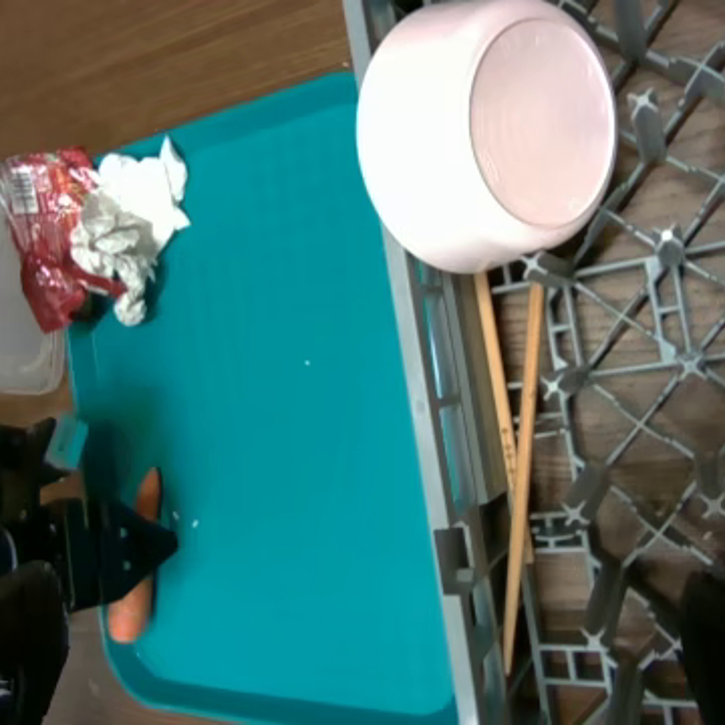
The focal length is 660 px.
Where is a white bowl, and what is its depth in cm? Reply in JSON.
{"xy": [488, 99], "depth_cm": 24.2}
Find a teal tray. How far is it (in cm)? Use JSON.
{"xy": [242, 393], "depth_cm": 44.9}
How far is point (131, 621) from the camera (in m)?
0.474
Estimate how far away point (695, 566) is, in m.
0.321
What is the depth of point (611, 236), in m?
0.335
